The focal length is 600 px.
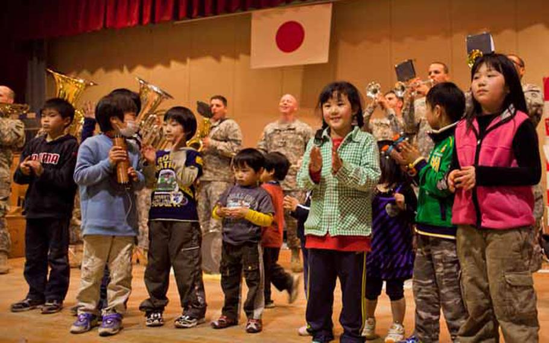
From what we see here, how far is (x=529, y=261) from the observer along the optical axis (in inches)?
88.2

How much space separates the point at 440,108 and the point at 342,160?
51 centimetres

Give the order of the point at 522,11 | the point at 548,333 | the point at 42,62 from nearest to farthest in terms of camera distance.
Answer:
the point at 548,333 < the point at 522,11 < the point at 42,62

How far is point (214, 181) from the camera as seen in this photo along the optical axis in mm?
5688

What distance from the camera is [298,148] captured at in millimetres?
5664

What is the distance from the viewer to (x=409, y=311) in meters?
3.66

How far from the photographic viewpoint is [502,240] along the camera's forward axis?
7.22 feet

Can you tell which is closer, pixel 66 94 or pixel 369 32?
pixel 66 94

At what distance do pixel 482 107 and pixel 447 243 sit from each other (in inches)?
23.1

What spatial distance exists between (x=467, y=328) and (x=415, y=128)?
228cm

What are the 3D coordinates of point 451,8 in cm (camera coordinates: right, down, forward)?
(207, -191, 704)

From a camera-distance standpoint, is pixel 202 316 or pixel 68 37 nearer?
pixel 202 316

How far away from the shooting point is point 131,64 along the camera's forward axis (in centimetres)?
945

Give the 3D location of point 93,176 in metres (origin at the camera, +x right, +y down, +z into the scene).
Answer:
(-0.94, 0.02, 3.13)

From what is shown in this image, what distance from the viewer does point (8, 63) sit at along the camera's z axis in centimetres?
978

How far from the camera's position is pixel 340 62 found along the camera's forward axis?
7.75 metres

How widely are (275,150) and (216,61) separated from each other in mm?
3487

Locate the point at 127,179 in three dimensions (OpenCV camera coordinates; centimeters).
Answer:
(-77, 4, 315)

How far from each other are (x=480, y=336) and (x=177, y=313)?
196cm

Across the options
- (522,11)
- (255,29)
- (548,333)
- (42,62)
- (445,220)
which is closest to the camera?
(445,220)

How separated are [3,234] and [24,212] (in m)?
1.82

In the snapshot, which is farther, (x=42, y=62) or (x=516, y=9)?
(x=42, y=62)

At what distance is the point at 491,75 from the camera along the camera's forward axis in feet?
7.52
